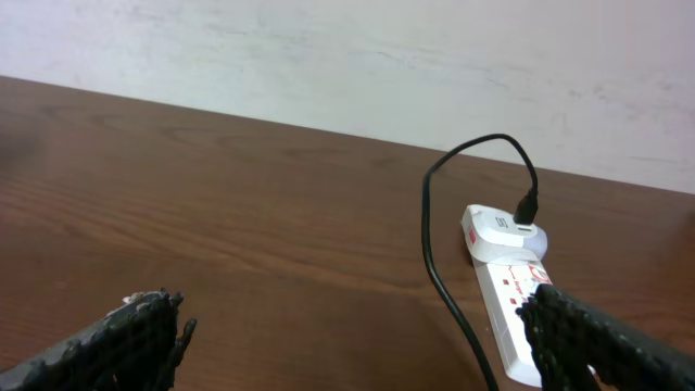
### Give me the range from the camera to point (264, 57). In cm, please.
56.8 cm

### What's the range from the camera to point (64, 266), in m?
0.303 m

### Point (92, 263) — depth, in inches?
12.2 in

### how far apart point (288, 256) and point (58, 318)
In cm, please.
18.3 cm

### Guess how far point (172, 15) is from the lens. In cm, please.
54.8 cm

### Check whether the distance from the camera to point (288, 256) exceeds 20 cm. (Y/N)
Y

